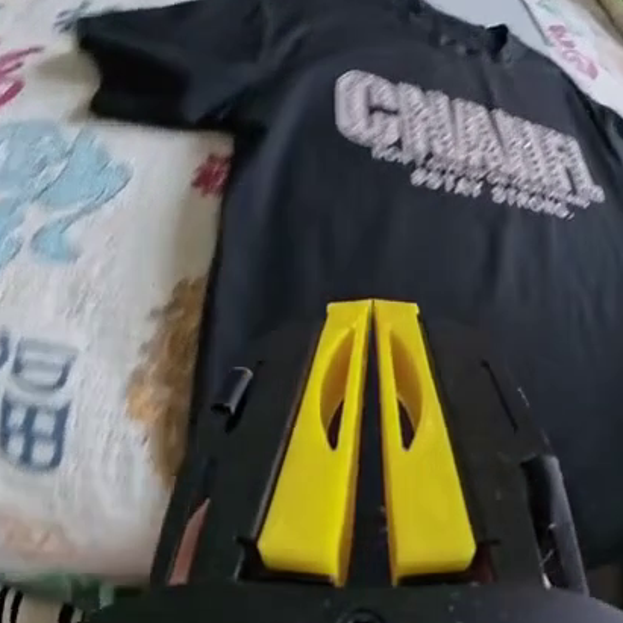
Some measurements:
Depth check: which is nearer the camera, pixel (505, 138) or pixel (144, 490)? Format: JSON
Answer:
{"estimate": "pixel (144, 490)"}
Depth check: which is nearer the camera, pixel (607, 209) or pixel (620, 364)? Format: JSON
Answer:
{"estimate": "pixel (620, 364)"}
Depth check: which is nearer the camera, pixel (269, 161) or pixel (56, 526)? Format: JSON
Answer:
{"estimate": "pixel (56, 526)"}
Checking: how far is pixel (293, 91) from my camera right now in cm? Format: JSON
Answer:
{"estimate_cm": 51.8}
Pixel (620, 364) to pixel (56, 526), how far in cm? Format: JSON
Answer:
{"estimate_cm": 68.6}
